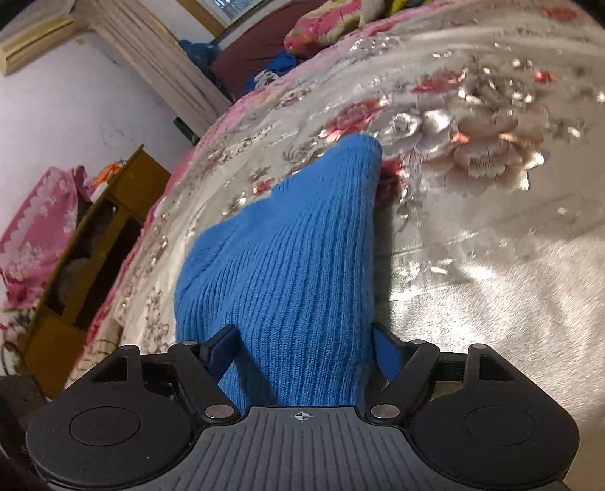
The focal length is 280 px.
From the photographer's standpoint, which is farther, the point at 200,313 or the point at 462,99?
the point at 462,99

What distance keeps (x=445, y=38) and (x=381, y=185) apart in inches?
15.63

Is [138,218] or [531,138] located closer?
[531,138]

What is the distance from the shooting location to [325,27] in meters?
1.14

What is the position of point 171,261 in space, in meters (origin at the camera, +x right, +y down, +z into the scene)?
(-0.220, 0.002, 0.434)

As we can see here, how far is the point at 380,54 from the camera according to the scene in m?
0.44

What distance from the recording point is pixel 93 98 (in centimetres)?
145.8

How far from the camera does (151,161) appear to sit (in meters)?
1.35

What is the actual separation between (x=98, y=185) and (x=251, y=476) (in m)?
1.66

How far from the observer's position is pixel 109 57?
1534 millimetres

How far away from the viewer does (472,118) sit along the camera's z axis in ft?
0.70

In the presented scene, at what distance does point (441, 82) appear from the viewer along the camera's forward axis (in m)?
0.28

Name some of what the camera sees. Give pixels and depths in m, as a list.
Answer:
- wooden cabinet (94, 245): 1.070 m

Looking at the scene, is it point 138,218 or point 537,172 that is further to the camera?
point 138,218

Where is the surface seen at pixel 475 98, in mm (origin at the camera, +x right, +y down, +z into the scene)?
(187, -175, 226)

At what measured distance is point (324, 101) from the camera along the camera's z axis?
1.489ft

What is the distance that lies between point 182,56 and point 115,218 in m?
1.52

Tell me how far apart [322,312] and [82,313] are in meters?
1.30
